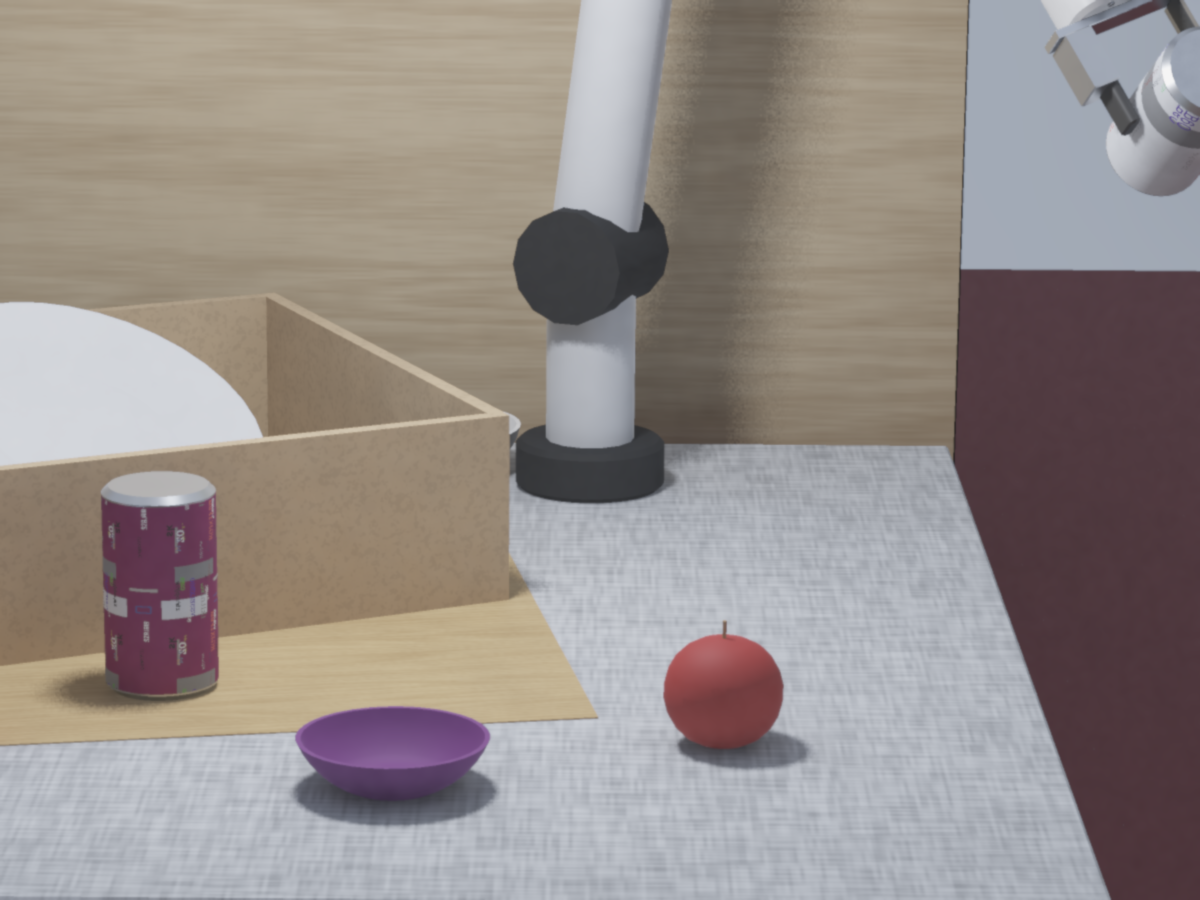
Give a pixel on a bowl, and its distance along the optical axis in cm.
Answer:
(392, 750), 212.8 cm

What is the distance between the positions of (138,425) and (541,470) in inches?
12.03

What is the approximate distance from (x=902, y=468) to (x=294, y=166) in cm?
50.0

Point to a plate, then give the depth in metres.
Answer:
[104,388], 2.533 metres

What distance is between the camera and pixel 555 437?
2.687 m

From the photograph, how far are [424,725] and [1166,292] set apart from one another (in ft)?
15.629

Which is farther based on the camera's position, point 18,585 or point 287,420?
point 287,420

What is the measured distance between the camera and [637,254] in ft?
8.689

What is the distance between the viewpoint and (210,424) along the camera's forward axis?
2527 millimetres

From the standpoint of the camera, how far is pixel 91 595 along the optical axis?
7.576ft

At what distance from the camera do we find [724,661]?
2.134 meters

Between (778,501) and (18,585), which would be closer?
(18,585)

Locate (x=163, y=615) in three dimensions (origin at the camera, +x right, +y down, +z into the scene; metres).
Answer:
(-0.251, 0.095, 2.216)

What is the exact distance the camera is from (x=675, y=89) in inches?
111.41

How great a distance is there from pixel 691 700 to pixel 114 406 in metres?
0.558

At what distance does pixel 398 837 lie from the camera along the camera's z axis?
2.018 m

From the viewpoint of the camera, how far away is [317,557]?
237.0 cm

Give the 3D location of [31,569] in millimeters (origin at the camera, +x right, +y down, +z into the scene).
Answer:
(-337, 71, 2288)

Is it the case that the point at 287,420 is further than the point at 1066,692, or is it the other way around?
the point at 1066,692
